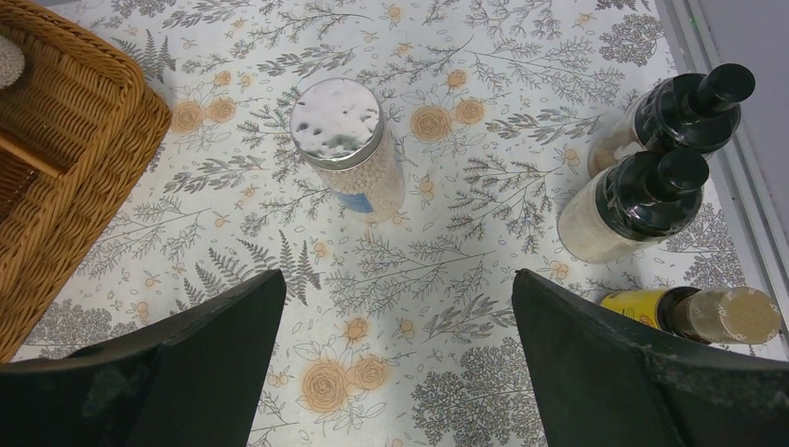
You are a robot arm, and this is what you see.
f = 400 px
the black-capped bottle near column 634, row 207 physical width: 5.9cm
shallower of the wicker tray near column 83, row 112 and the black-capped bottle near column 634, row 207: the black-capped bottle
depth to the silver-lidded jar near column 341, row 134: 24.1cm
